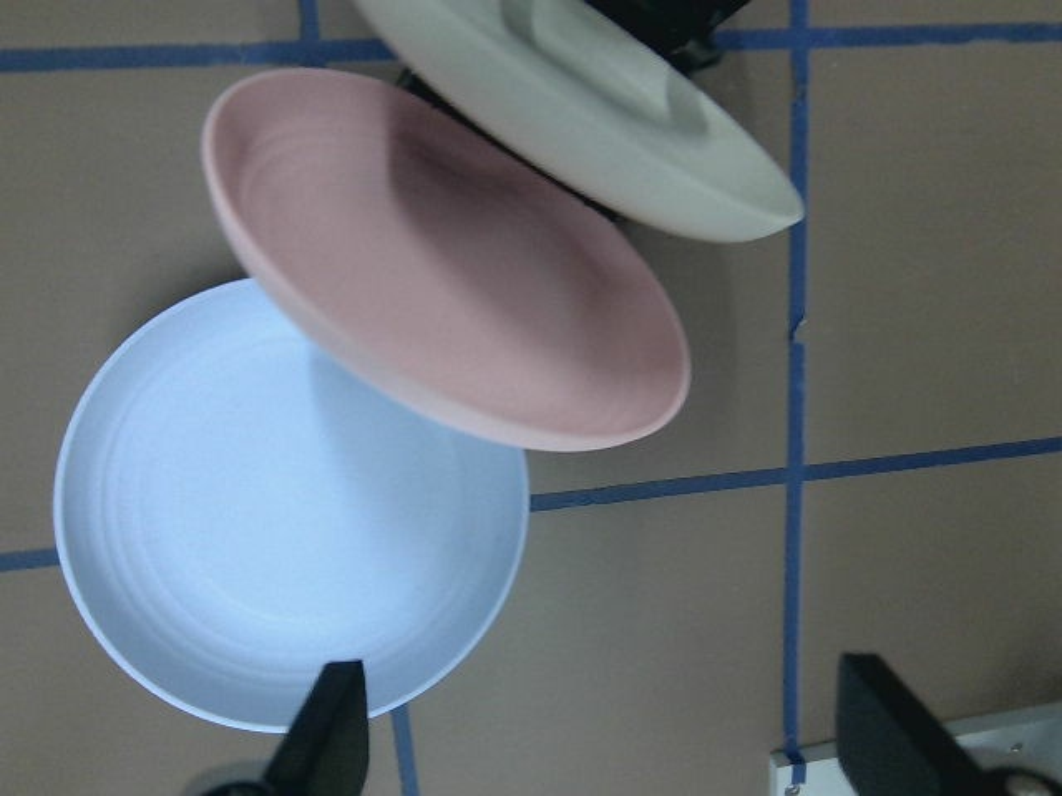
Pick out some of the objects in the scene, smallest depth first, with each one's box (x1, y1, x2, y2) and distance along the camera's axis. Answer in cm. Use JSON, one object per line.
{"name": "pink plate", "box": [202, 70, 690, 451], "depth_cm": 29.8}
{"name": "light blue plate", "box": [55, 280, 528, 731], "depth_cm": 37.5}

